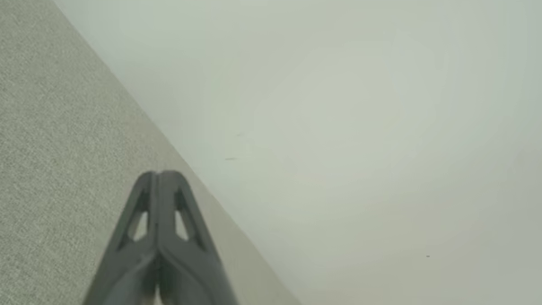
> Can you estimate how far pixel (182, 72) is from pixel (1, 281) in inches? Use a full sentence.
The straight-line distance between pixel (1, 281) and pixel (182, 72) is 18.1 inches.
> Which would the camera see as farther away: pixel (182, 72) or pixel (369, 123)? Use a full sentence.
Ranking pixel (182, 72) and pixel (369, 123) by depth, the farther comes out as pixel (369, 123).
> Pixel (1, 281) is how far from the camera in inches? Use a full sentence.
The distance from the camera to pixel (1, 281) is 7.0 inches.
